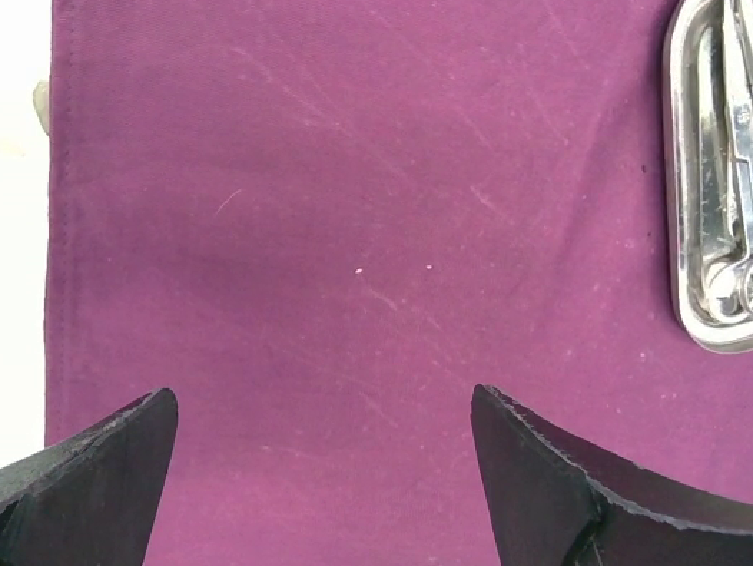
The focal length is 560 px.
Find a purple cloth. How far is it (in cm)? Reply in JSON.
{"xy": [357, 185], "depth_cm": 20.8}
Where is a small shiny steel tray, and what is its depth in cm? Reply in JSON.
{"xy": [733, 49], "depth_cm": 21.5}
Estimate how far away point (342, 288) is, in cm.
21.8
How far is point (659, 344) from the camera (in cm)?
25.3
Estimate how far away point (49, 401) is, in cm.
21.3
